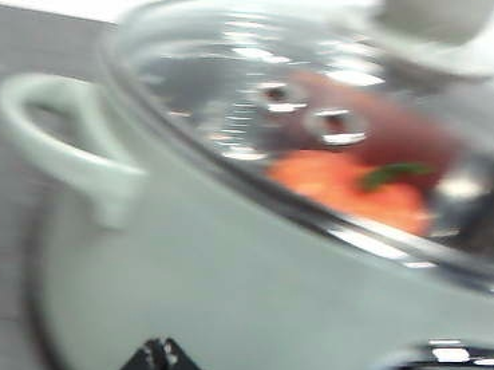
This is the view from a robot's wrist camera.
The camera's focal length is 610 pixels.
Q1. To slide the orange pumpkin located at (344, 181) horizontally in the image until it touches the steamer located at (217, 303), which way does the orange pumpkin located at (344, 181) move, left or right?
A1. left

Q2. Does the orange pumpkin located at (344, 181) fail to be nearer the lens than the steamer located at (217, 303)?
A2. yes

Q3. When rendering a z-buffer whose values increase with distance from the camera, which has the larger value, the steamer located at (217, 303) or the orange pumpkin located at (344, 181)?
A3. the orange pumpkin

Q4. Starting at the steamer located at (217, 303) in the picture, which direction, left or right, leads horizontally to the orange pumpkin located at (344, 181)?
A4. right

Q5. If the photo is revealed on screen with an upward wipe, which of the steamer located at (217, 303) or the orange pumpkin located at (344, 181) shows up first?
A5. the steamer

